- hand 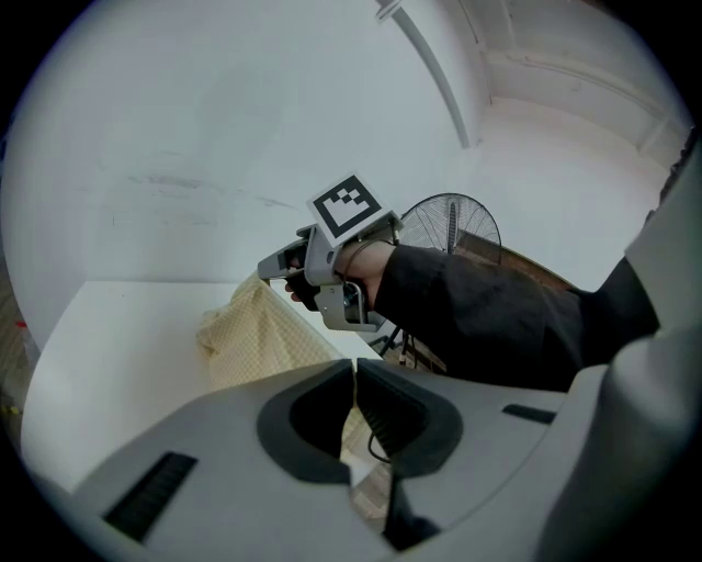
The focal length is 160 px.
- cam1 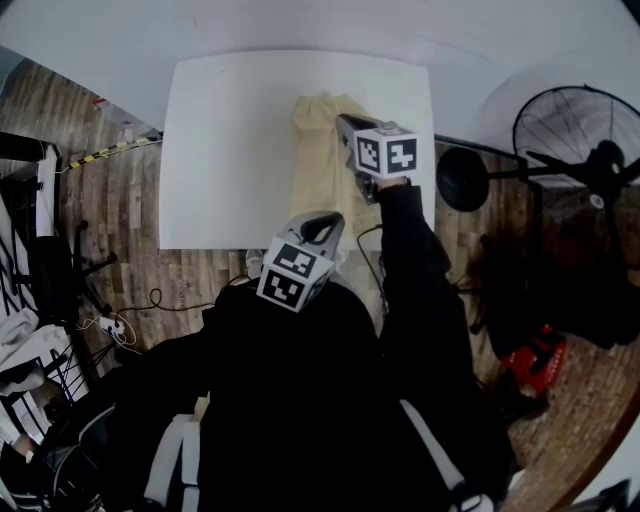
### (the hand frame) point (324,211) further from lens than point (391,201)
no

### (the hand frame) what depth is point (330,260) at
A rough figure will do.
Point (330,260) sits about 15 centimetres away.

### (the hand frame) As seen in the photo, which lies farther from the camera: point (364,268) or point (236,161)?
Point (236,161) is the farther one.

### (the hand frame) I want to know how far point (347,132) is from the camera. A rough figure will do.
Roughly 47 centimetres.

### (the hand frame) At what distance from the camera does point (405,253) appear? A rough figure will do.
Depth: 16 centimetres.

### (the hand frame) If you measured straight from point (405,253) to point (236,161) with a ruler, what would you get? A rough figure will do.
approx 49 centimetres

